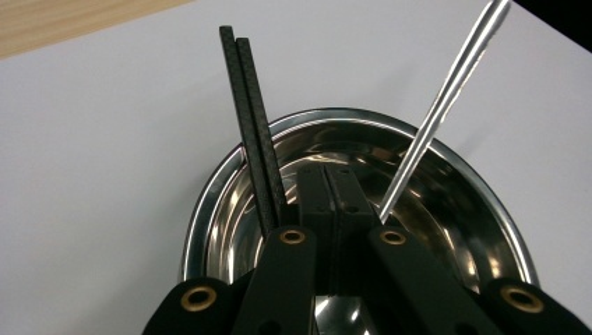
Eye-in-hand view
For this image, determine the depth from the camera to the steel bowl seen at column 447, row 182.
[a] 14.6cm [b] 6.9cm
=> [a] 14.6cm
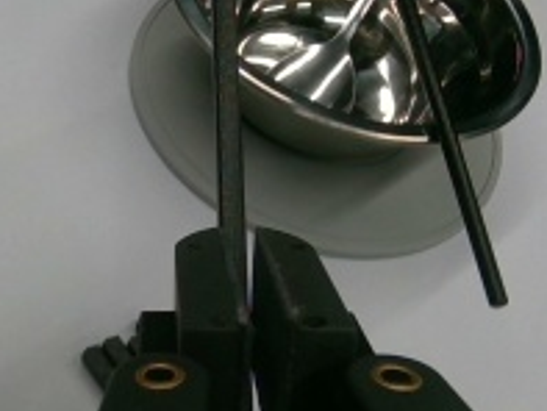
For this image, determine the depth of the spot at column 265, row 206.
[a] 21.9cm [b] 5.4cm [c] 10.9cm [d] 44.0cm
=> [a] 21.9cm
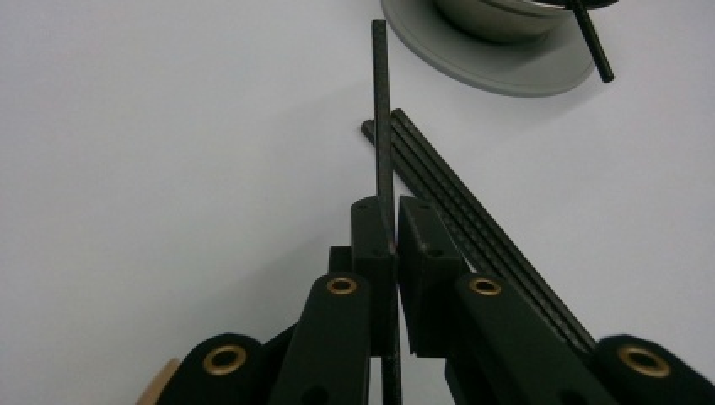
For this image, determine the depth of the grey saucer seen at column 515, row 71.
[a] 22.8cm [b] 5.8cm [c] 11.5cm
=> [a] 22.8cm
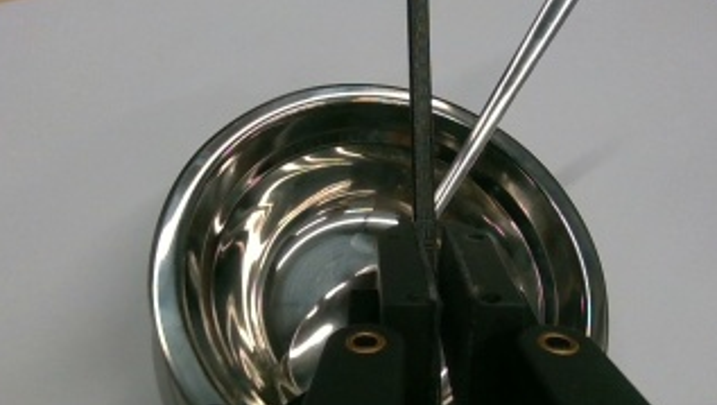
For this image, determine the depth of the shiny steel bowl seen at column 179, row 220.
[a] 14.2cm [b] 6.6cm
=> [a] 14.2cm
